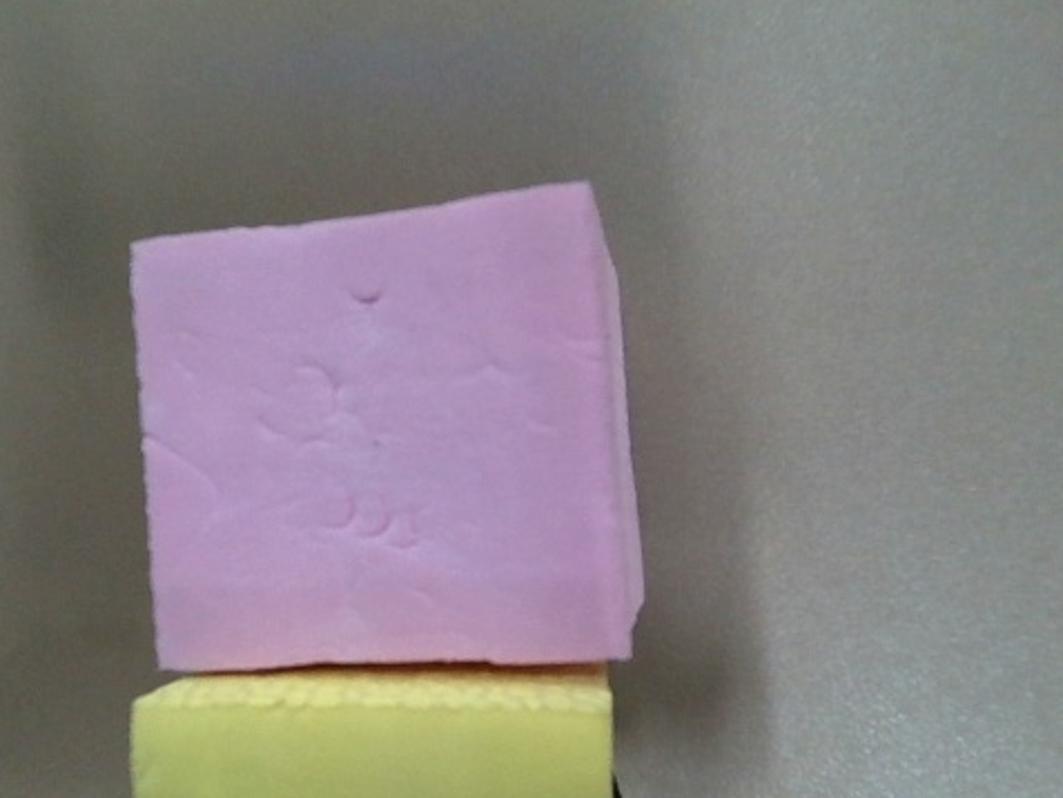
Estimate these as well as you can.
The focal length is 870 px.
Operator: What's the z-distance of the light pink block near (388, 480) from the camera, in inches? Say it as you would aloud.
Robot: four inches
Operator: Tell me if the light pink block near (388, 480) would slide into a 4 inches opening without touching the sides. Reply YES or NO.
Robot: YES
